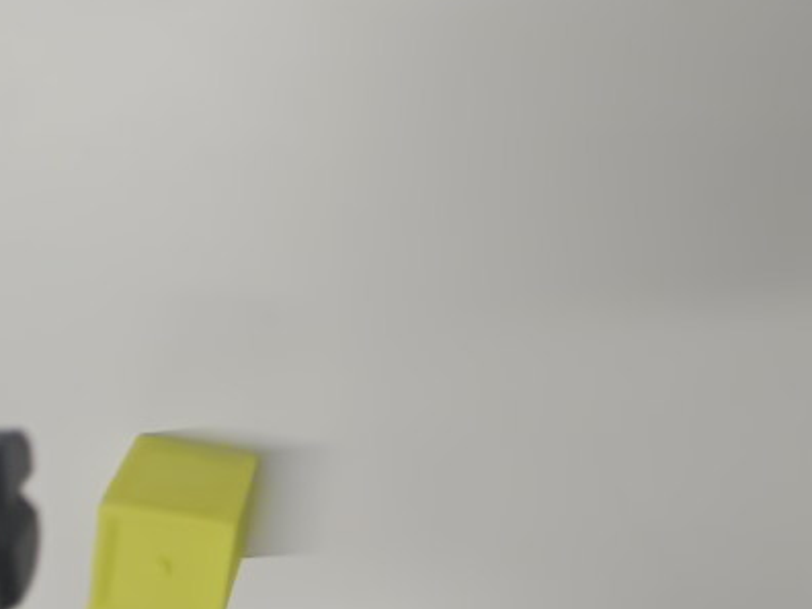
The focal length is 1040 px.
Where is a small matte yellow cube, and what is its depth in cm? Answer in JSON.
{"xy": [173, 540], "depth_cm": 41.1}
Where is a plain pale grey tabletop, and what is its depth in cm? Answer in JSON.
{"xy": [456, 64], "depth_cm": 42.0}
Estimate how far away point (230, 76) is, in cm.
42.1
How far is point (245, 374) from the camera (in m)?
0.45
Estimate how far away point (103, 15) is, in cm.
41.4
